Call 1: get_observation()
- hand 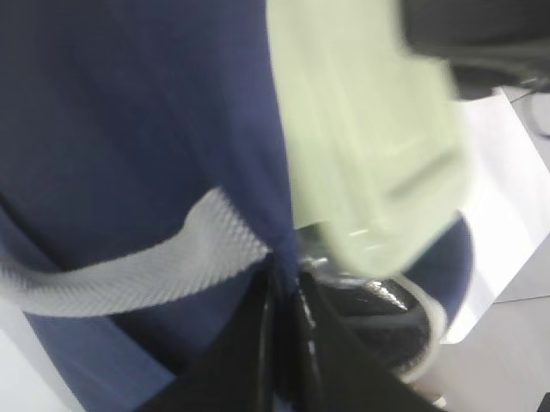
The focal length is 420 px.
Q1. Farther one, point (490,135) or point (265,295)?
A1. Point (490,135).

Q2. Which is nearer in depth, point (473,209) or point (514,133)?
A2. Point (473,209).

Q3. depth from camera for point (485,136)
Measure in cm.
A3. 63.1 cm.

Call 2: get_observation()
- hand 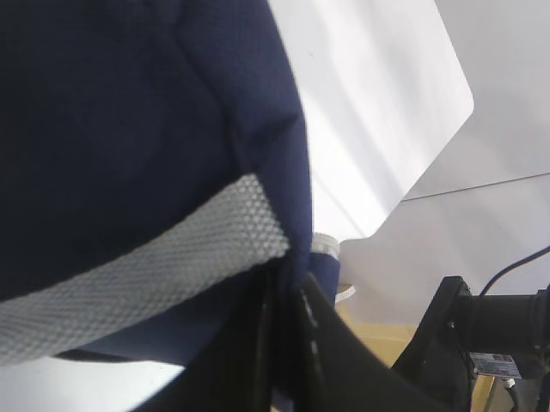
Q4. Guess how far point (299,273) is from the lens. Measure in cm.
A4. 11.0 cm.

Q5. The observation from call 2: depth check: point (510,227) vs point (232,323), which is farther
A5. Point (510,227).

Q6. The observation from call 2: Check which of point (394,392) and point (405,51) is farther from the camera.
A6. Point (405,51).

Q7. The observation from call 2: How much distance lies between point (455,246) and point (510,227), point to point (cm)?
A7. 14.7 cm.

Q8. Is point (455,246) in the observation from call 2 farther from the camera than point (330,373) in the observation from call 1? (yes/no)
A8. Yes.

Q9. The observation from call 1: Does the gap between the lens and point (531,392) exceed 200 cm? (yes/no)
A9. No.

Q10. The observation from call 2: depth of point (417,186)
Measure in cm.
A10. 104.9 cm.

